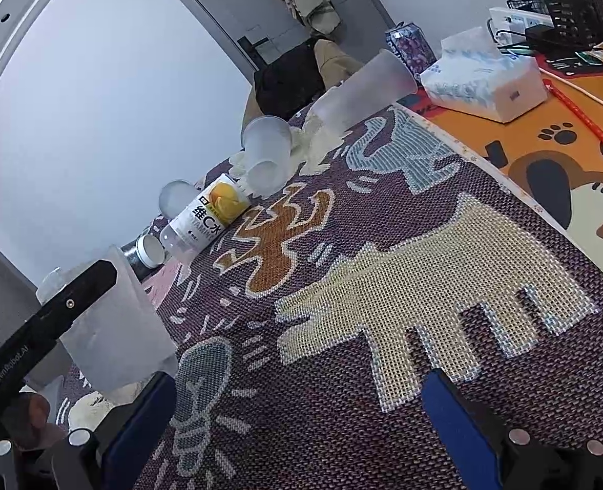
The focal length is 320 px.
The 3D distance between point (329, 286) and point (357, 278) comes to two centimetres.
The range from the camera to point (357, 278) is twenty-one centimetres.
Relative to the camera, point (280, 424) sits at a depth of sixteen centimetres.
